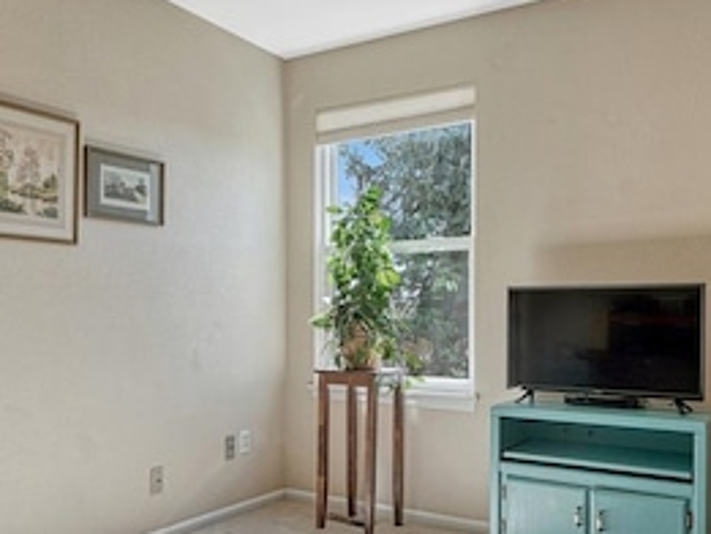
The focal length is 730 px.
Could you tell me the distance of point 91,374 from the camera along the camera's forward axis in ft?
10.00

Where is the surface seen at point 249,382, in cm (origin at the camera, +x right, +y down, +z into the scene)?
(-61, 65, 400)

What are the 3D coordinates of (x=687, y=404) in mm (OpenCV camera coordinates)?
(1402, 601, 3269)

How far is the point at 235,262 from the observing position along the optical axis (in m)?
3.95

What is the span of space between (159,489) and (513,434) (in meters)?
1.67

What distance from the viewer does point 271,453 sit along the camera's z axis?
13.6 feet

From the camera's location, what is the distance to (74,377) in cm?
297

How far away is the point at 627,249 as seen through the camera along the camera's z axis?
345 centimetres

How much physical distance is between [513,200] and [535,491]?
1409mm

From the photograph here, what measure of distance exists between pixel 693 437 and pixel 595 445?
54 cm

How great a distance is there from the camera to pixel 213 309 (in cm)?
377

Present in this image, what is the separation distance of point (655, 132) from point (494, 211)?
0.78m

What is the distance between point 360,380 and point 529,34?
1862mm

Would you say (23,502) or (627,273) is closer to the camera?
(23,502)

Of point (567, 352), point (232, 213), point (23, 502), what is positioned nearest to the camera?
point (23, 502)

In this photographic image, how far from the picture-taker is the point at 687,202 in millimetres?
3349

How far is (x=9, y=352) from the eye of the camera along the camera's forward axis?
2.71 meters

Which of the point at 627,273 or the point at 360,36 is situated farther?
the point at 360,36

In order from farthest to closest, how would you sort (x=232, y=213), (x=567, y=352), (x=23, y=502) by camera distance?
(x=232, y=213) → (x=567, y=352) → (x=23, y=502)

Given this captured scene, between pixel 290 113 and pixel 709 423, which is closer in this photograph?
pixel 709 423

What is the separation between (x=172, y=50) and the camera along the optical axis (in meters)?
3.59

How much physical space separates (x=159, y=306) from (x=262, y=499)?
4.40 ft

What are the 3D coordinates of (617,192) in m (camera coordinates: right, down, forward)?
(1.16, -0.33, 3.49)
